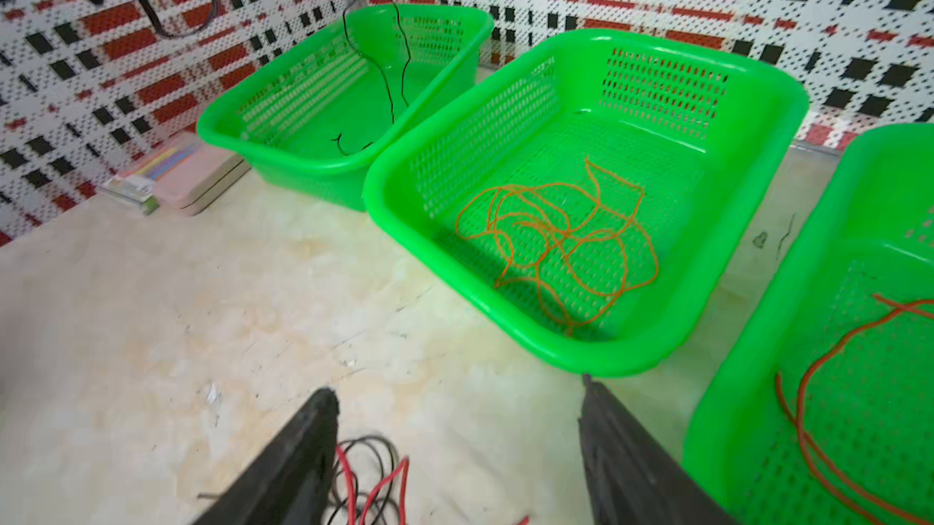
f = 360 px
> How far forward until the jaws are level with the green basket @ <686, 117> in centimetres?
Approx. 35.9 centimeters
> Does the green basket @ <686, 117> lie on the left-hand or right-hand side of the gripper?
Right
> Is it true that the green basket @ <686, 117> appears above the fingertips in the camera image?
Yes
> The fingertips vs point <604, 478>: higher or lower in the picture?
Higher
